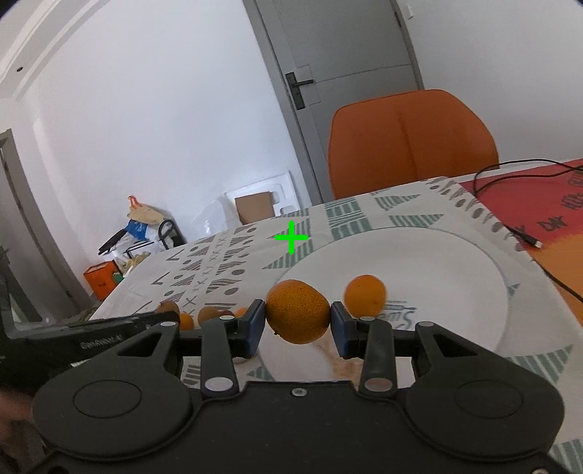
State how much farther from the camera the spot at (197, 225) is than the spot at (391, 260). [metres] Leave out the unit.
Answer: 1.476
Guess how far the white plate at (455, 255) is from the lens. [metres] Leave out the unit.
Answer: 0.221
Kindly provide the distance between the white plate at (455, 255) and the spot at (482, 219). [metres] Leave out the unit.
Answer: 0.103
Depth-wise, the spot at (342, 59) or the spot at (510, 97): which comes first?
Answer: spot at (510, 97)
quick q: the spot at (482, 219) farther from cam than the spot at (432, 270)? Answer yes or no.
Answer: Yes.
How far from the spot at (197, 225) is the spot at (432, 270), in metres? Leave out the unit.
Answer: 1.717
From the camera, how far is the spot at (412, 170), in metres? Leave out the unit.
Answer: 0.672
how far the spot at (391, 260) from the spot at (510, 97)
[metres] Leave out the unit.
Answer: 0.902
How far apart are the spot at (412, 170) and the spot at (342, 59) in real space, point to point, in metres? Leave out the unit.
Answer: 1.069
